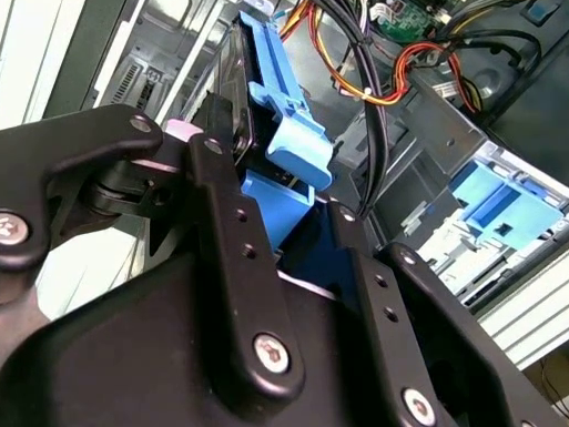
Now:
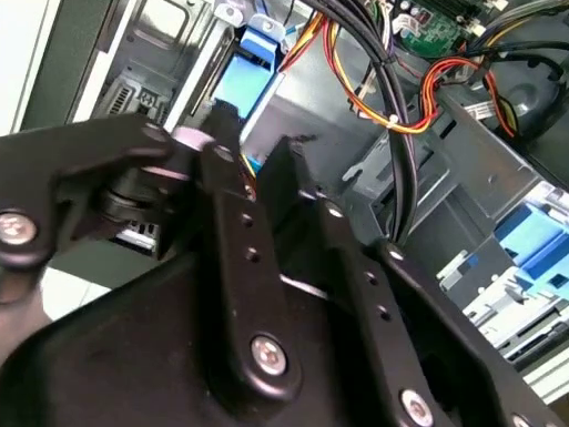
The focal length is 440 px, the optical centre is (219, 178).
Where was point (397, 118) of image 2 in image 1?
[371, 90]
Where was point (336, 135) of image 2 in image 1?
[322, 113]
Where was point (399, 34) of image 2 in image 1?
[377, 21]
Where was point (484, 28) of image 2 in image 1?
[450, 17]
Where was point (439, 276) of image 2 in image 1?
[404, 225]
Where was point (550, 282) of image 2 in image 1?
[497, 230]
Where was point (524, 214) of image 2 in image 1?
[472, 169]
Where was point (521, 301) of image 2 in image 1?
[475, 250]
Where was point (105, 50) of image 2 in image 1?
[127, 21]
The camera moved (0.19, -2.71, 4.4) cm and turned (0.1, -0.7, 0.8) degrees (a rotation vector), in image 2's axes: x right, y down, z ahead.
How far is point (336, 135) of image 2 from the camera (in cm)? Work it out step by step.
Same point in image 1: (322, 113)
Lens distortion: small
Corrected for the turn = (322, 113) rotated by (-0.1, 0.7, -0.8) degrees = (327, 112)
Parallax in y = 112 − 135 = -23 px
Pixels from centre = 112 − 178 = -66 px
Depth = (focal length × move down − pixels from centre × move ahead) ÷ parallax = (440 × (-2.71) − (-66) × 4.4) ÷ (-23) = (-1192.4 − (-290.4)) ÷ (-23) = -902 ÷ (-23) = 39.2 cm
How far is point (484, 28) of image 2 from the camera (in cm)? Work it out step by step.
Same point in image 1: (450, 17)
Lens distortion: small
Corrected for the turn = (450, 17) rotated by (-0.1, 0.7, -0.8) degrees = (454, 14)
Parallax in x = 454 − 484 = -30 px
Pixels from centre = 454 − 219 = 235 px
Depth = (focal length × move right − pixels from centre × move ahead) ÷ parallax = (440 × 0.19 − 235 × 4.4) ÷ (-30) = (83.6 − 1034) ÷ (-30) = -950.4 ÷ (-30) = 31.7 cm
